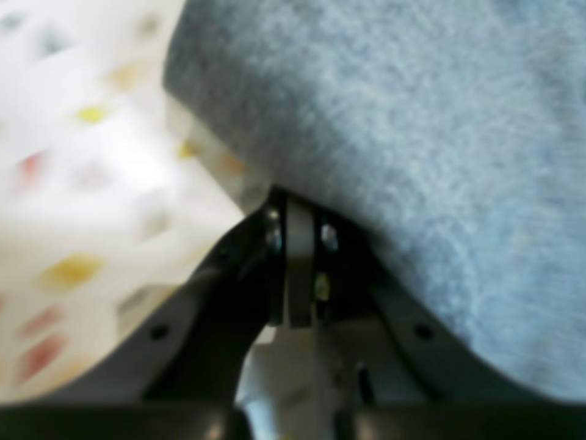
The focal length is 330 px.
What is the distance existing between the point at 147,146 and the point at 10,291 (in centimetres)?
6.4

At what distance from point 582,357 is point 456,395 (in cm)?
13.5

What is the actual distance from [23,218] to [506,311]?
0.181m

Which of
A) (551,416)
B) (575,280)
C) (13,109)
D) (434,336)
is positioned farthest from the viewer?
(575,280)

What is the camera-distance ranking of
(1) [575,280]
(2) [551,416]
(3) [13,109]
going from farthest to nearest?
(1) [575,280] → (3) [13,109] → (2) [551,416]

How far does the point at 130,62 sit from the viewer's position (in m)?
0.113

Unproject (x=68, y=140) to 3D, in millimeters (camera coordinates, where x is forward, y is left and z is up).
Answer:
(110, 75, 26)

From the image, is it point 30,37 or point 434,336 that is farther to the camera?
point 30,37

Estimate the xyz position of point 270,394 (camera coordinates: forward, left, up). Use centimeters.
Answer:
(12.1, 0.8, -6.4)

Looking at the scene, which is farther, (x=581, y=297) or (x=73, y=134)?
(x=581, y=297)

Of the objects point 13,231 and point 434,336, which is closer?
point 434,336

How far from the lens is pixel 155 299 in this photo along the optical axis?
0.377 ft

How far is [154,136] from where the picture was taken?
0.377 ft

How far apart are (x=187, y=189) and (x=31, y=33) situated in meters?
0.069

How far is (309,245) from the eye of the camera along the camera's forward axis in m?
0.094

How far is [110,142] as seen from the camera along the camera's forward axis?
113 mm

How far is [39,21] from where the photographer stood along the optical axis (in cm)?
10.7

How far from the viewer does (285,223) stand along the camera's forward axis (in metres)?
0.098

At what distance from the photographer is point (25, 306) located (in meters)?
0.107

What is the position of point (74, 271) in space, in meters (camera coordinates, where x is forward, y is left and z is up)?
(0.110, 0.073, -0.017)

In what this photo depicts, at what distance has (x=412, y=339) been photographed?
0.061 metres

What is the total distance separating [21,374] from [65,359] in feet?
0.045

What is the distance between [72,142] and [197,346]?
0.087m
